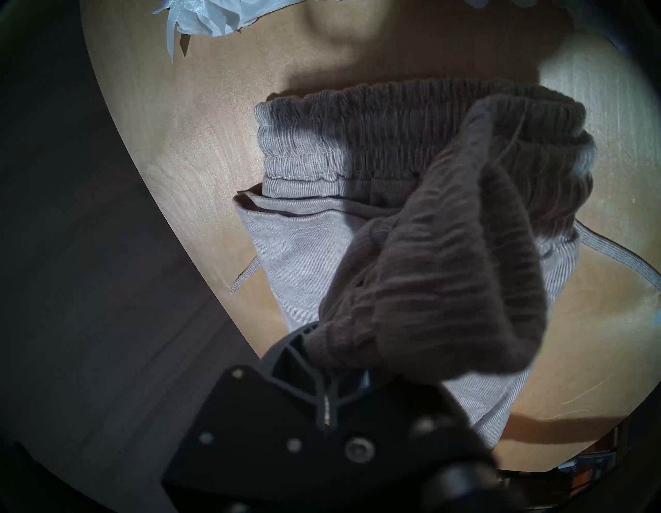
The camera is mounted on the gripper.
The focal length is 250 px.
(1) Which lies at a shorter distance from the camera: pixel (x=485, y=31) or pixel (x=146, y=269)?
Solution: pixel (x=485, y=31)
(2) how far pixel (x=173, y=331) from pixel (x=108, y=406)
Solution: about 324 mm
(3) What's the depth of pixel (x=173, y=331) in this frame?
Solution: about 842 mm
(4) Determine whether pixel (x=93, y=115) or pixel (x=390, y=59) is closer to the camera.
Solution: pixel (x=390, y=59)
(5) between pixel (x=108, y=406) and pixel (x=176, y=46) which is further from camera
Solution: pixel (x=108, y=406)
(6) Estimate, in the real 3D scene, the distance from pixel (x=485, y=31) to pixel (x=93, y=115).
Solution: about 876 mm
